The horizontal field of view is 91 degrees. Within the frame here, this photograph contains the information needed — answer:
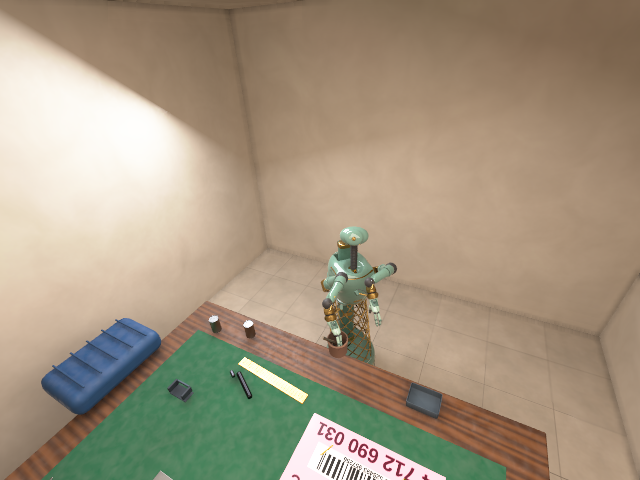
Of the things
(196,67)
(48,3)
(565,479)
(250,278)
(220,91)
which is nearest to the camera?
(48,3)

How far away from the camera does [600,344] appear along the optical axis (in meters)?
2.646

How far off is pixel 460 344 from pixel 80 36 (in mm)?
3491

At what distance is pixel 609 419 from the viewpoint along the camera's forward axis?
2.140m

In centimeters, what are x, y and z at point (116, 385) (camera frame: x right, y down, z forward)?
(-110.8, 79.2, 170.2)

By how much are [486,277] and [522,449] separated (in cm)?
177.5

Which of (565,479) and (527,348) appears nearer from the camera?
(565,479)

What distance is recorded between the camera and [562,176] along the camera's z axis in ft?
7.403

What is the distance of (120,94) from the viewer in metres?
2.123

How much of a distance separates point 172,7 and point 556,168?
3.045m

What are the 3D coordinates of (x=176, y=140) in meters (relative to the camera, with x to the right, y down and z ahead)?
(-1.184, -0.821, 2.581)

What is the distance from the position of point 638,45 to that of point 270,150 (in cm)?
281.0

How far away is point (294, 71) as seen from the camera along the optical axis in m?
2.777

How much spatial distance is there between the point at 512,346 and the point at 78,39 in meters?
3.811

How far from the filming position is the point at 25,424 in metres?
2.031

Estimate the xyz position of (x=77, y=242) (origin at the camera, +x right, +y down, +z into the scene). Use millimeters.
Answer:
(-1612, 17, 2079)

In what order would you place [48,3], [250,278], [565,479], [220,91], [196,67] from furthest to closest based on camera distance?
1. [250,278]
2. [220,91]
3. [196,67]
4. [565,479]
5. [48,3]

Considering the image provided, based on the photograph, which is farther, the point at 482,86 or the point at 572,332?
the point at 572,332

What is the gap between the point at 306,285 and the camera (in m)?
3.464

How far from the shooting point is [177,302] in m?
2.955

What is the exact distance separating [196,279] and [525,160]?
9.925 feet

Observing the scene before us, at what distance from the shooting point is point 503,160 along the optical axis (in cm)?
237.7
